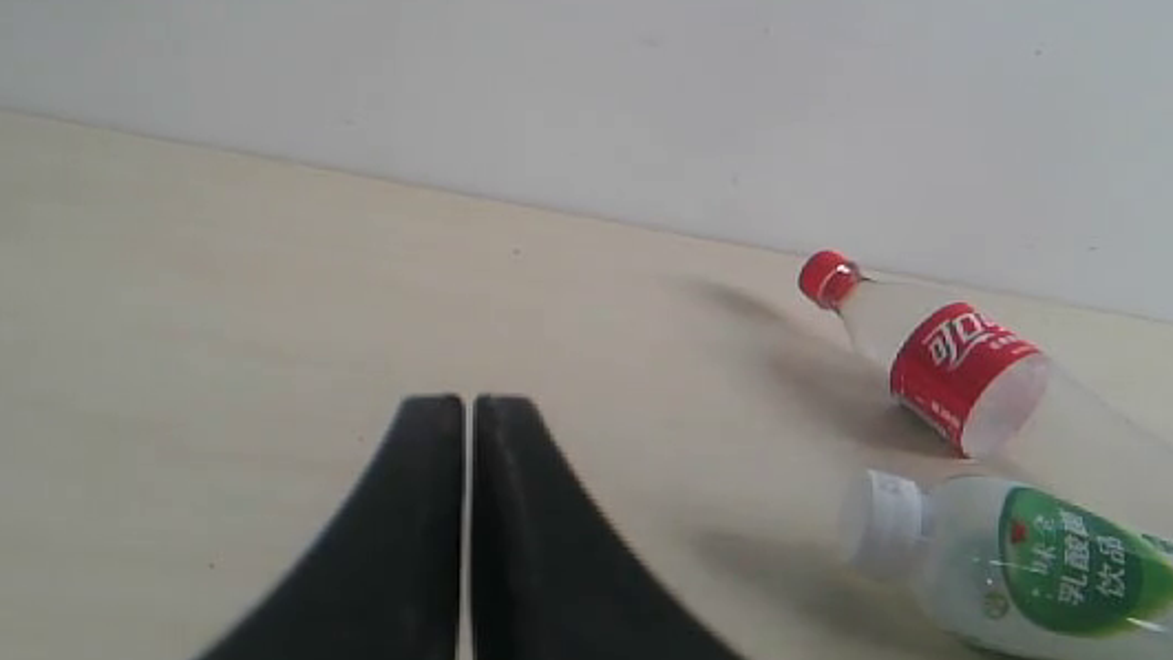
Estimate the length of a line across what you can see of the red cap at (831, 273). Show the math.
Actual size ~ 3.0 cm
Opposite edges: (809, 298), (844, 259)
Size in the image = sqrt((844 - 809)**2 + (298 - 259)**2) = 52 px
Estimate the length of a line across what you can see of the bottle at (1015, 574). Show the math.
Actual size ~ 5.9 cm
Opposite edges: (999, 649), (1035, 488)
Size in the image = sqrt((1035 - 999)**2 + (649 - 488)**2) = 165 px
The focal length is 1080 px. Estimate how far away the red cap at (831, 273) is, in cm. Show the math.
Distance = focal length * actual size / size in the image = 1080 * 3.0 / 52 = 62.3 cm
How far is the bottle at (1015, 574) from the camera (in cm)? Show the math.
Distance = focal length * actual size / size in the image = 1080 * 5.9 / 165 = 38.6 cm
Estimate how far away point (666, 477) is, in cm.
48.1
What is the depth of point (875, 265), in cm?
74.0
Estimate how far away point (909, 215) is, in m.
0.721
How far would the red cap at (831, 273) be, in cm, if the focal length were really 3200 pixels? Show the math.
Distance = focal length * actual size / size in the image = 3200 * 3.0 / 52 = 184.6 cm
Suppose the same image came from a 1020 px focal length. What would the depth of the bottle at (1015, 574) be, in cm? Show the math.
Distance = focal length * actual size / size in the image = 1020 * 5.9 / 165 = 36.5 cm
